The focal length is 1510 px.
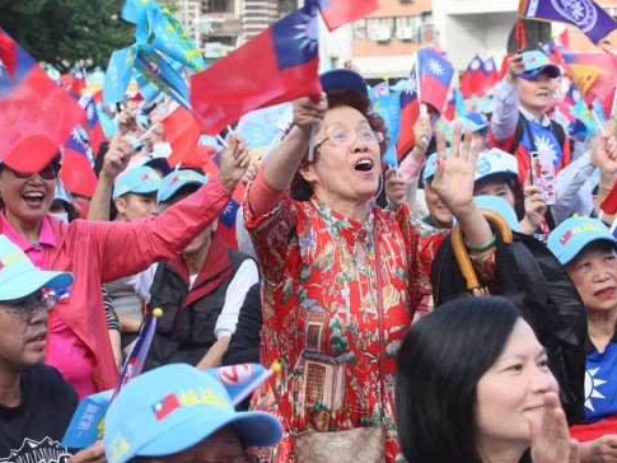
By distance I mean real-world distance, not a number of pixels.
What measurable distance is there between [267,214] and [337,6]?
213 cm

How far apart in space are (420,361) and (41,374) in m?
1.57

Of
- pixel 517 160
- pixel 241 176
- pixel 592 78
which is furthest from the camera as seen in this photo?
pixel 592 78

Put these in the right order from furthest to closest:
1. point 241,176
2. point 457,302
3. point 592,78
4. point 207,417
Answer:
point 592,78
point 241,176
point 457,302
point 207,417

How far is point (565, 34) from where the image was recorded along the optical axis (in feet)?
67.0

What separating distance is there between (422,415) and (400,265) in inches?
43.2

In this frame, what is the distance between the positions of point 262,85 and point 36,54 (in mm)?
42027

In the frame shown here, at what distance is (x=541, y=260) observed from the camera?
4.85 meters

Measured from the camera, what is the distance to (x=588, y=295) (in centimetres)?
584

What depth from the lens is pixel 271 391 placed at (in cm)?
452

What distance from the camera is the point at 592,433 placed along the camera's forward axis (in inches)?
212

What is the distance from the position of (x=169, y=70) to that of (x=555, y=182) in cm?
231

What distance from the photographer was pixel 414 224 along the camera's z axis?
4.81 meters

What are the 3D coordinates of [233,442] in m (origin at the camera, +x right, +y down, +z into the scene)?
(-0.16, 0.44, 3.17)

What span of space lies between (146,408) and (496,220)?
6.45 feet

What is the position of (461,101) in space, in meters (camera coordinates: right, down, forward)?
(1.51, -1.29, 14.90)

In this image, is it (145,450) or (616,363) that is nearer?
(145,450)

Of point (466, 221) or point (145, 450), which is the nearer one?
point (145, 450)

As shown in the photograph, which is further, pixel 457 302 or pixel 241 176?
pixel 241 176

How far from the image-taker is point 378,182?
4.71 metres

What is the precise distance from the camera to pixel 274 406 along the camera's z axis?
450 cm

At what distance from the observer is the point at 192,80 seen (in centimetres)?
468

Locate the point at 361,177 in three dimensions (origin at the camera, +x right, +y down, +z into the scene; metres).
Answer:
(0.16, -0.17, 4.62)
